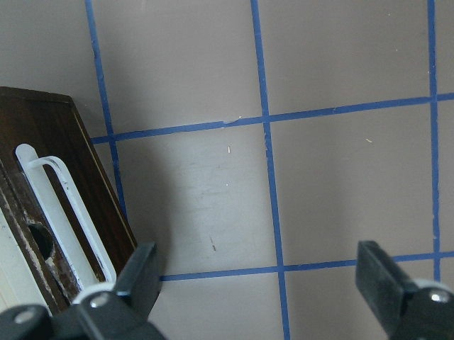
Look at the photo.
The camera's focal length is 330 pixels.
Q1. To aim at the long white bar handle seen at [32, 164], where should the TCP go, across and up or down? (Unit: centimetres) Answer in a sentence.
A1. Shift it 22.4 centimeters to the left and 0.4 centimeters up.

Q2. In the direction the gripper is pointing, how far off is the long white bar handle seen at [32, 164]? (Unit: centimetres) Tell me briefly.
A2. About 18.4 centimeters along the axis.

